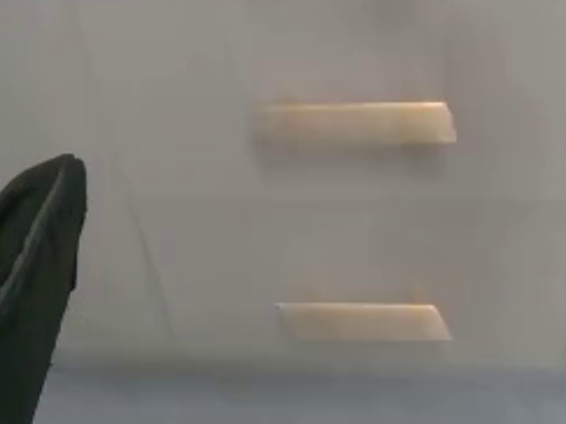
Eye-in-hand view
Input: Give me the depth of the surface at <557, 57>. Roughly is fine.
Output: 563 mm
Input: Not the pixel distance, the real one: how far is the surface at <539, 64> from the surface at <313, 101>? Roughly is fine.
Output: 178 mm
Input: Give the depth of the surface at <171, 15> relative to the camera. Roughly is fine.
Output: 575 mm
